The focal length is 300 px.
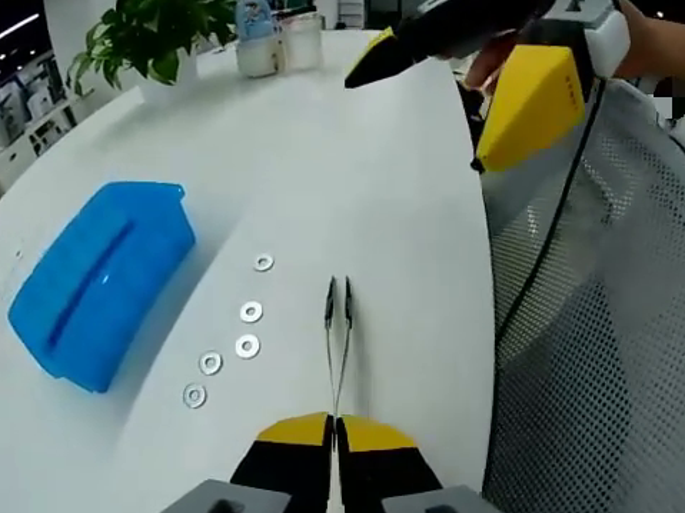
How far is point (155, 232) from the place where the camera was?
7.34 inches

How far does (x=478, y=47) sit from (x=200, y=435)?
0.936ft

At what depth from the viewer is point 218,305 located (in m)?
0.197

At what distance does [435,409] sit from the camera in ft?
0.485

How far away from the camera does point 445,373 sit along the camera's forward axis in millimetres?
161

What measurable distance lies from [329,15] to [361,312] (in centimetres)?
633.5

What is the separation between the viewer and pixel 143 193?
0.722ft

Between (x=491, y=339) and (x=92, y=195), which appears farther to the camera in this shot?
(x=92, y=195)

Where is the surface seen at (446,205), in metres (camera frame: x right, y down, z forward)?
(0.094, -0.047, 0.259)

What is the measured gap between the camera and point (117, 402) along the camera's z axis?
14.5cm

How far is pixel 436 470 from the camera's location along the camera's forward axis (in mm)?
124

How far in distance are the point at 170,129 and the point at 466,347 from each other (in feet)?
1.725

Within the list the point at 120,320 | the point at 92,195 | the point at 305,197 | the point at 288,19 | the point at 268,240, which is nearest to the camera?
the point at 120,320

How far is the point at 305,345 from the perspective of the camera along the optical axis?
0.581 feet

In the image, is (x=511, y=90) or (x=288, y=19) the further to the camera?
(x=288, y=19)

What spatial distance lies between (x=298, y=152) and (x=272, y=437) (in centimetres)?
30.5

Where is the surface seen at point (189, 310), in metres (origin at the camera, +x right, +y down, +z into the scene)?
(-0.109, 0.038, 0.194)
